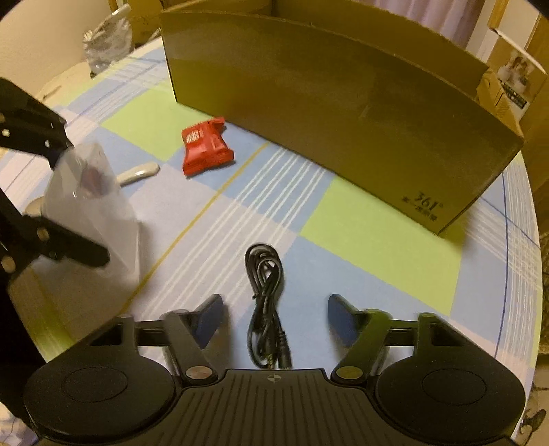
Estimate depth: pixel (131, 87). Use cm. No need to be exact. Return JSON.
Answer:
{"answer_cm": 30}
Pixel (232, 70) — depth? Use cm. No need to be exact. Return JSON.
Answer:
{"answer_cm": 19}
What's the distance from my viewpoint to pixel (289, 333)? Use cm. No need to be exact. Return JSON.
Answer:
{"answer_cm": 16}
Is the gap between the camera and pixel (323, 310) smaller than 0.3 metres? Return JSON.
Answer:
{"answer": true}
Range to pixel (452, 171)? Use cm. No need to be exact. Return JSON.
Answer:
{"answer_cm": 14}
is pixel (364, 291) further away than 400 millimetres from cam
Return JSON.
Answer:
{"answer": false}
